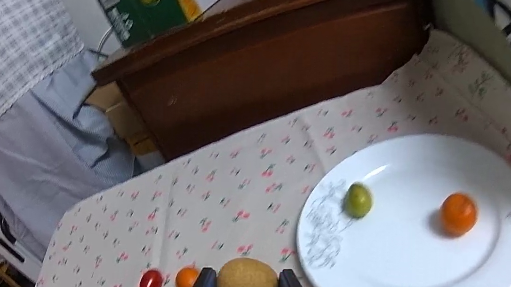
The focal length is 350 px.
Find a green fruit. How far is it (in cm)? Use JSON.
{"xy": [358, 201], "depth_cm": 28.5}
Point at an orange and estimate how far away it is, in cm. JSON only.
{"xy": [458, 215], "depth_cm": 22.6}
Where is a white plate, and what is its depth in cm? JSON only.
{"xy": [391, 268], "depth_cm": 24.6}
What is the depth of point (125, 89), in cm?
49.6
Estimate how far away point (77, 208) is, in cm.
51.5
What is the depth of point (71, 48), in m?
0.669
